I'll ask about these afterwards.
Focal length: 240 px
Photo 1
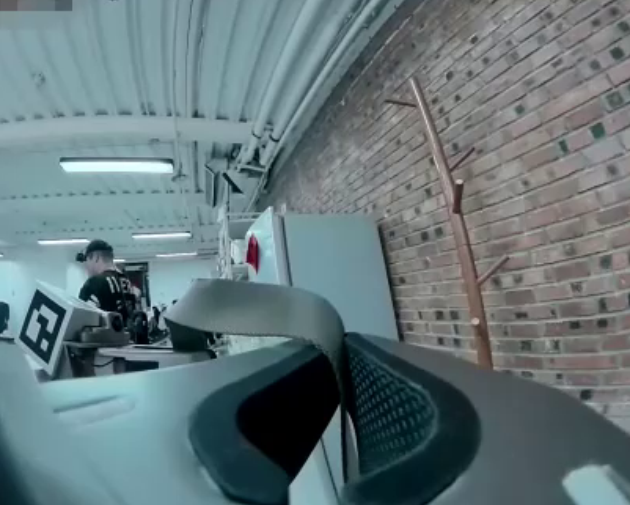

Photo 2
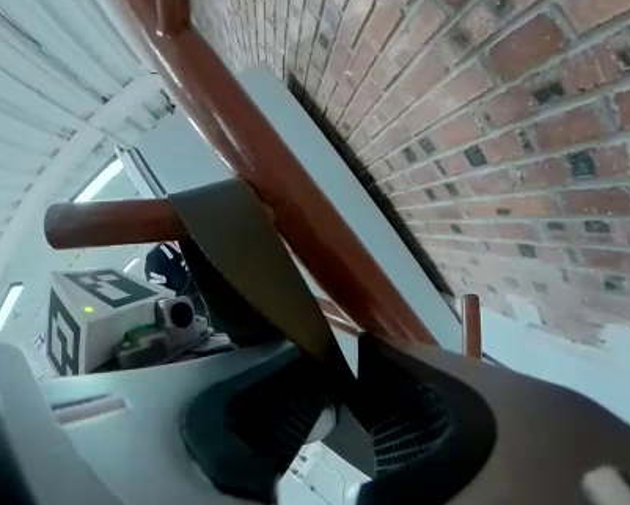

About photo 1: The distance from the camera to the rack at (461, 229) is 473 millimeters.
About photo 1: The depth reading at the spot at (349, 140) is 1386 millimeters.
